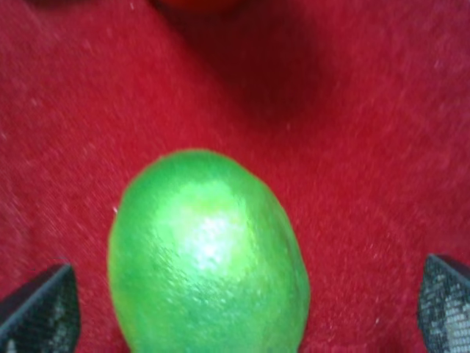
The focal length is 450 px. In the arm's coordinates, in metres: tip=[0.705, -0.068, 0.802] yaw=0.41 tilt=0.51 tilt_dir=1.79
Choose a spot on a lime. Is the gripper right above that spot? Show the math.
Lime: pixel (209, 257)
Where the gripper would land: (243, 286)
Error right in the image: about -0.009 m
Error up in the image: about 0.008 m
Image right, in the arm's axes = (cos(yaw), sin(yaw)) = (cos(0.41), sin(0.41)) = (0.917, 0.399)
Image up, in the arm's axes = (-sin(yaw), cos(yaw)) = (-0.399, 0.917)
Move = error right * image right + error up * image up = -0.009 * (0.917, 0.399) + 0.008 * (-0.399, 0.917) = (-0.011, 0.004) m
Target = tip + move = (0.705, -0.068) + (-0.011, 0.004) = (0.694, -0.064) m
Length of the move = sqrt((-0.011)^2 + 0.004^2) = 0.012 m
Lined up (within 0.02 m)? 0.012 < 0.02, so yes
